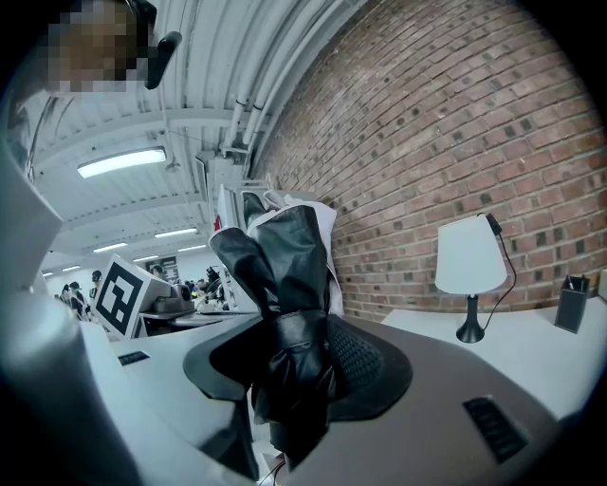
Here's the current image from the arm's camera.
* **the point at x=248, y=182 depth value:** 1.26 m
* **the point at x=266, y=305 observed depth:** 0.09 m
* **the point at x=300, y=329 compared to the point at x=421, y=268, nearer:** the point at x=300, y=329
